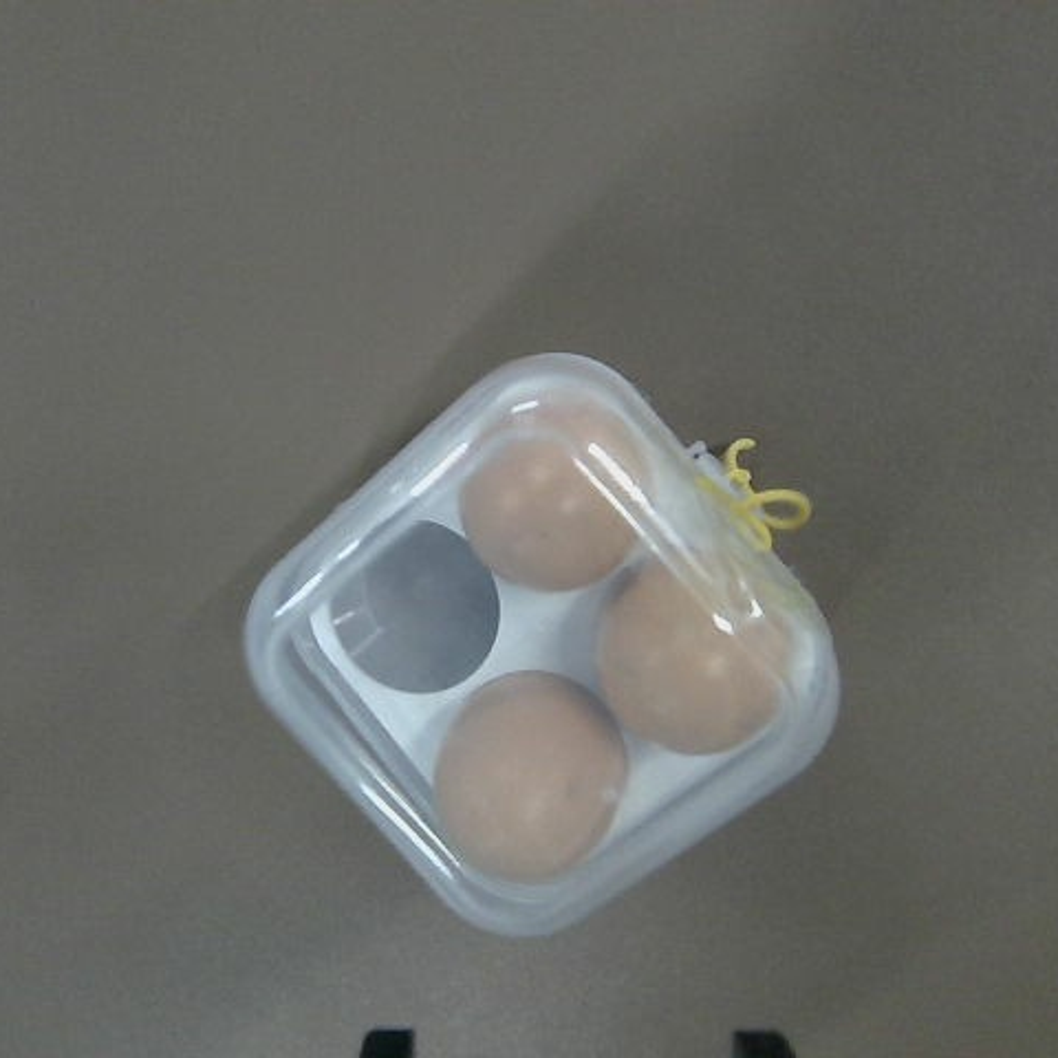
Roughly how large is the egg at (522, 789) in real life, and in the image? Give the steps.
Actual size ~ 4.5 cm
Edge pixels: (482, 870), (575, 684)
Size in the image = sqrt((575 - 482)**2 + (870 - 684)**2) = 208 px
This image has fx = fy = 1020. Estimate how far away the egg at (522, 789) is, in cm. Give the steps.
Depth = focal length * actual size / size in the image = 1020 * 4.5 / 208 = 22.1 cm
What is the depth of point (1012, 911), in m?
0.243
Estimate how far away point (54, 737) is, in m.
0.312
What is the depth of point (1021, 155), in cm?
22.3
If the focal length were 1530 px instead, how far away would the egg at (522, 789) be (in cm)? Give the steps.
Depth = focal length * actual size / size in the image = 1530 * 4.5 / 208 = 33.1 cm
